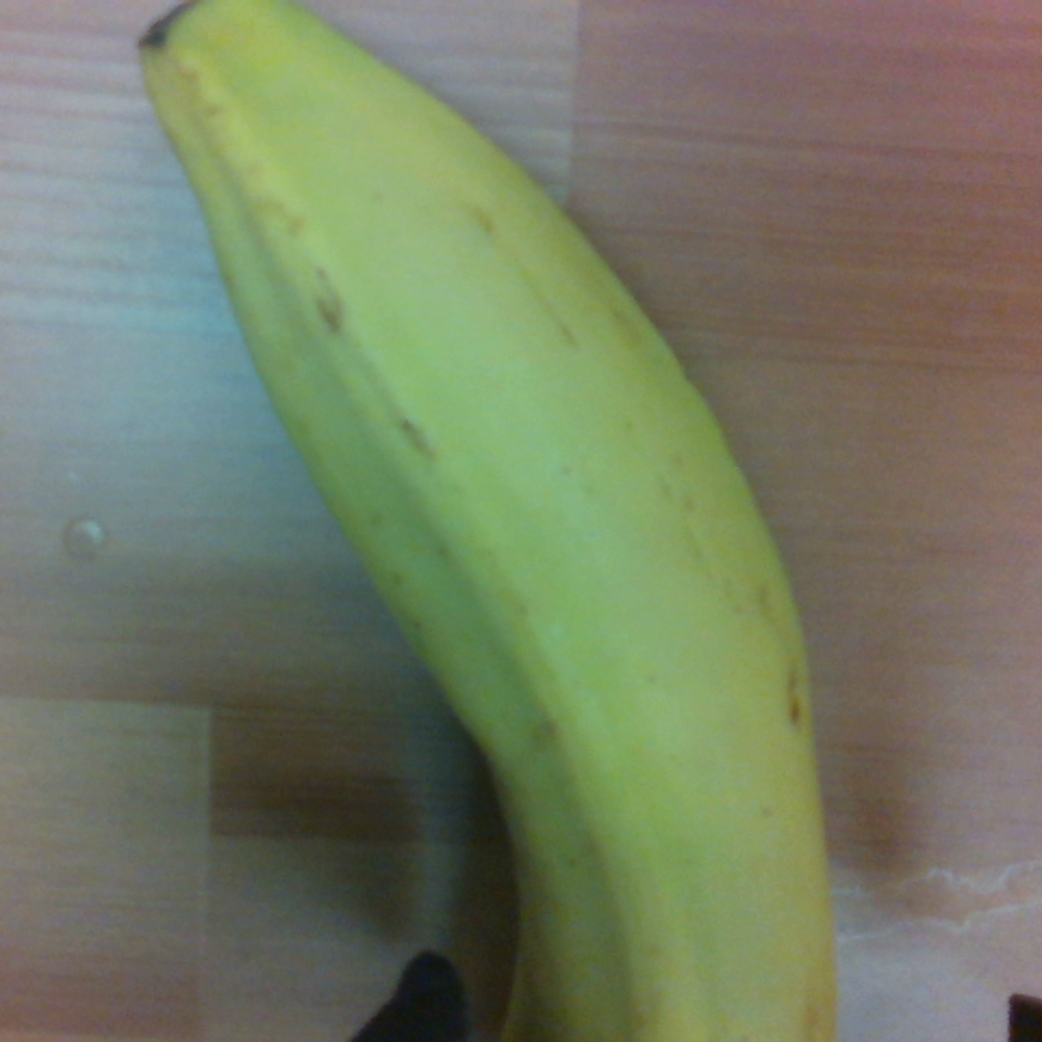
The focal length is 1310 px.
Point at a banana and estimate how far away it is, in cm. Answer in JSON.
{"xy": [548, 587], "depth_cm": 11.3}
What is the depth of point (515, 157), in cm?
14.2
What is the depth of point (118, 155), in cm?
14.3
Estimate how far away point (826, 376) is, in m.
0.145
